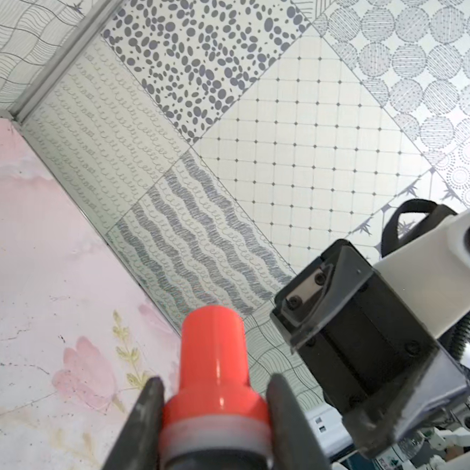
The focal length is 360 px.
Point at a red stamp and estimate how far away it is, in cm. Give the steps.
Pixel: (211, 358)
Edges: (172, 397), (266, 403)
Apparent size = sqrt((266 - 172)**2 + (403 - 397)**2) = 94 px
Real size ~ 2.2 cm
Distance from the camera = focal length * real size / apparent size = 360 * 2.2 / 94 = 8.4 cm
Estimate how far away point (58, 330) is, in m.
0.540
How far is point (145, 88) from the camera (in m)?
0.816
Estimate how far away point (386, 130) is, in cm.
71.3
